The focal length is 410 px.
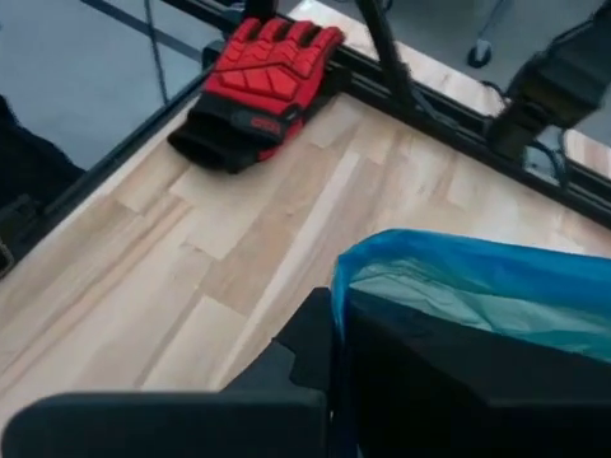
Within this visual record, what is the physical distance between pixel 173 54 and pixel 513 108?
1.567 metres

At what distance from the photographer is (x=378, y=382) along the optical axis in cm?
6.1

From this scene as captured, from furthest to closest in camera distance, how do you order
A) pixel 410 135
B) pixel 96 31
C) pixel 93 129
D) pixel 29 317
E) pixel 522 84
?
1. pixel 96 31
2. pixel 93 129
3. pixel 410 135
4. pixel 522 84
5. pixel 29 317

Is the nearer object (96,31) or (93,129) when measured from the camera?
(93,129)

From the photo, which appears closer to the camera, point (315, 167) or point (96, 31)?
point (315, 167)

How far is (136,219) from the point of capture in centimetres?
37.0

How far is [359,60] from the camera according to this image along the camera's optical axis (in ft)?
1.872

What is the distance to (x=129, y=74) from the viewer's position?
1.584 metres

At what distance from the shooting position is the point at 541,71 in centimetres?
43.8

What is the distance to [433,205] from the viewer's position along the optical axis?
0.482m

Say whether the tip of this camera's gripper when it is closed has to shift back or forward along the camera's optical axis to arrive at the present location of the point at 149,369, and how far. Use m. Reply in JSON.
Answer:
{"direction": "forward", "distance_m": 0.196}

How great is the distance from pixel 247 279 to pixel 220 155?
0.123 metres

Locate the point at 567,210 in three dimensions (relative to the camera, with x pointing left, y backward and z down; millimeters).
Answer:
(-335, -540, -24)

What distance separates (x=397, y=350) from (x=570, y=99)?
484mm

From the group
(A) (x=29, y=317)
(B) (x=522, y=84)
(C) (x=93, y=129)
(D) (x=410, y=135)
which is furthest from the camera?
(C) (x=93, y=129)

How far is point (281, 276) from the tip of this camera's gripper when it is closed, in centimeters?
27.2

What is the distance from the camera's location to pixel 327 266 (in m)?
0.399

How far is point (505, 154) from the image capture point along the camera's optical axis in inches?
21.00

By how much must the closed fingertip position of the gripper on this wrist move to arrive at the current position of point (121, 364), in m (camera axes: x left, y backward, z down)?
(0.144, -0.192, 0.082)

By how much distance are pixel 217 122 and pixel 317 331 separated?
0.350 m

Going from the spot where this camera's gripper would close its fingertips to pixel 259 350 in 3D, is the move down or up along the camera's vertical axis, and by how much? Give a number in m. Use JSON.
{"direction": "down", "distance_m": 0.080}

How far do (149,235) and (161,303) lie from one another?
6.6 cm

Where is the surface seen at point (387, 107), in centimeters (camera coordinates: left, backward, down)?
(-10.7, -54.8, -16.0)

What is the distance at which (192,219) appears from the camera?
387 mm

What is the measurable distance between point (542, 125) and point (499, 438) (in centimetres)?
54.1

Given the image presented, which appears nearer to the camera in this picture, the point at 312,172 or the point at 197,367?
the point at 197,367

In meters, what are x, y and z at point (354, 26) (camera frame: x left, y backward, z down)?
(-0.076, -0.650, -0.319)
